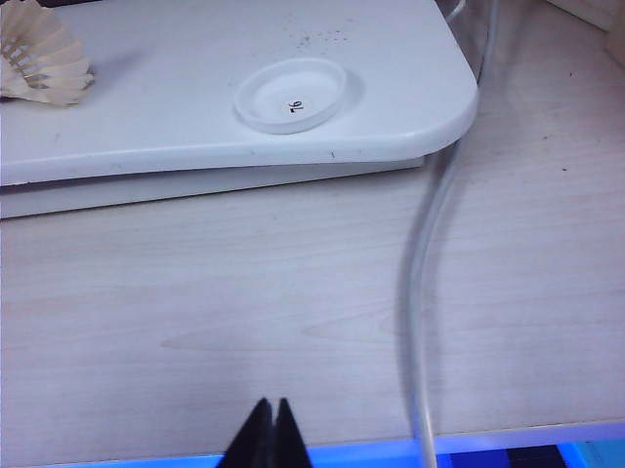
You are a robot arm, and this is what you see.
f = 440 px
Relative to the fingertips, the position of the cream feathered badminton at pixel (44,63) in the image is higher.
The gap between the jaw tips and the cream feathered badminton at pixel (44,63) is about 30 cm.
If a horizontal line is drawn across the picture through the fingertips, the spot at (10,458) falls below it.
